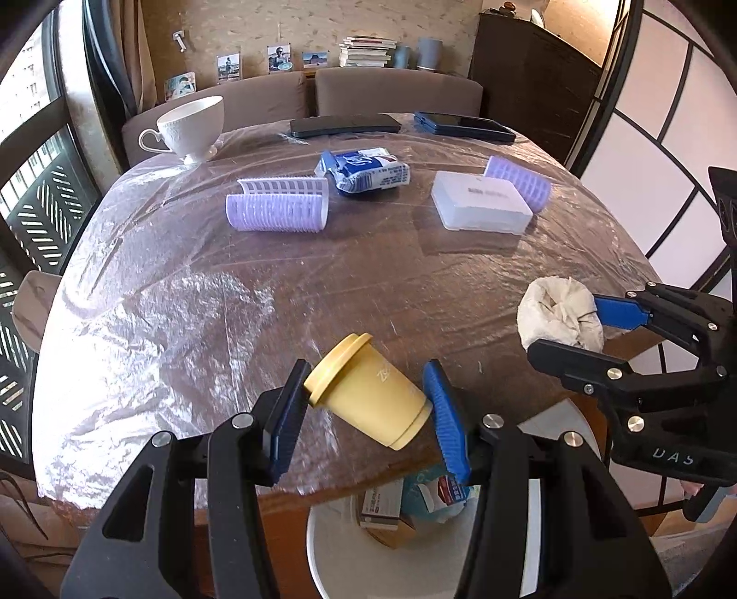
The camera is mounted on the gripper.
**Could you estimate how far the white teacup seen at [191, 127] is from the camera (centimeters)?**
21.6

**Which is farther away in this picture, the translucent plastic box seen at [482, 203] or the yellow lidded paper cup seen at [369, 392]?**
translucent plastic box

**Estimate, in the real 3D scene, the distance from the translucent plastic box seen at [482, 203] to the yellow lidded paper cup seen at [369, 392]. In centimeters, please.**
17.1

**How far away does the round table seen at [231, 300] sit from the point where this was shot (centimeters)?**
16.3

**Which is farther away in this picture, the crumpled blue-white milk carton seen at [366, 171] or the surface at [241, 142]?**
surface at [241, 142]

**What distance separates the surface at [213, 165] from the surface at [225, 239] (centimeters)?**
14.5

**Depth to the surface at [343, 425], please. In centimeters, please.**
12.9

